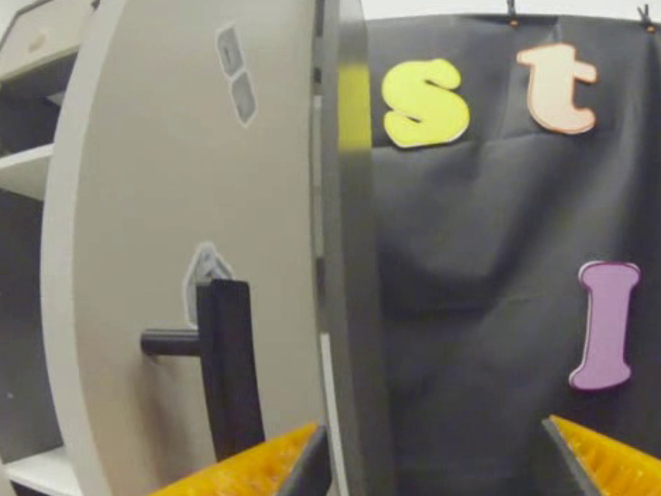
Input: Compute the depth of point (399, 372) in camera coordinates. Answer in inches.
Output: The range from the camera to point (399, 372) is 34.0 inches.
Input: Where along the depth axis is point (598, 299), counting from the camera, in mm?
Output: The distance from the camera to point (598, 299) is 779 millimetres.
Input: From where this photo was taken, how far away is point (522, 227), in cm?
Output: Along the camera's viewing axis, point (522, 227) is 83.8 centimetres out.
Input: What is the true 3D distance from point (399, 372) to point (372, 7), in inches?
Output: Going straight from point (399, 372) to point (372, 7) covers 40.5 inches.
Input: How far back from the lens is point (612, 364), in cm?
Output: In this image, the depth of point (612, 364) is roughly 75.5 centimetres.
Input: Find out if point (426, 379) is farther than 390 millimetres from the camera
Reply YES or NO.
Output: YES
